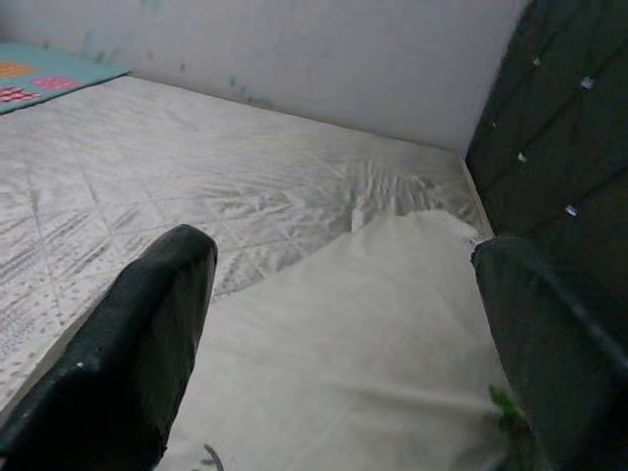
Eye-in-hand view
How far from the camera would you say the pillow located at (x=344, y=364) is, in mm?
about 350mm
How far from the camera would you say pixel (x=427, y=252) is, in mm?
about 512mm
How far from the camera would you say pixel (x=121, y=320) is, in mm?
about 61mm
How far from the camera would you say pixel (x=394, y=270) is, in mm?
about 464mm
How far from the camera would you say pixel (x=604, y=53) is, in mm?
about 648mm
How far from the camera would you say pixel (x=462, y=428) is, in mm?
about 331mm
